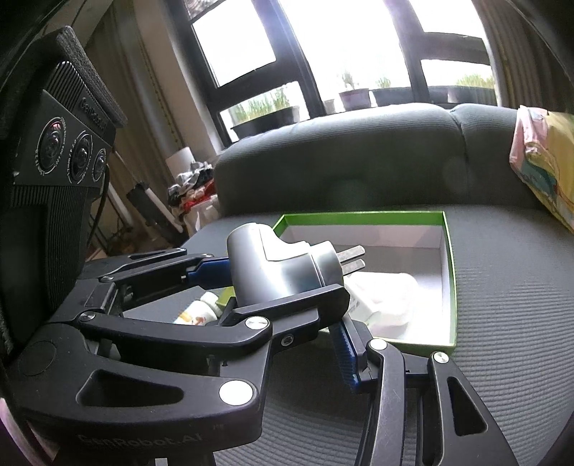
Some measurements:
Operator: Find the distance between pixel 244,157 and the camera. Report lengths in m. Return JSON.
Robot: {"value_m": 0.63}
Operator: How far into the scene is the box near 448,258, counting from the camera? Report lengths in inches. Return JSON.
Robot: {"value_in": 8}
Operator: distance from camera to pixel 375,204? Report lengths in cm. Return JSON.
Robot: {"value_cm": 49}
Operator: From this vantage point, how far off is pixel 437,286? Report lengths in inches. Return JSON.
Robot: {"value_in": 9}
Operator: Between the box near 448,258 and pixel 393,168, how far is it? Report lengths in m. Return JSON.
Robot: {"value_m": 0.31}
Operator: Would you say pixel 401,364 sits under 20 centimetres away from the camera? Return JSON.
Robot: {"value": true}
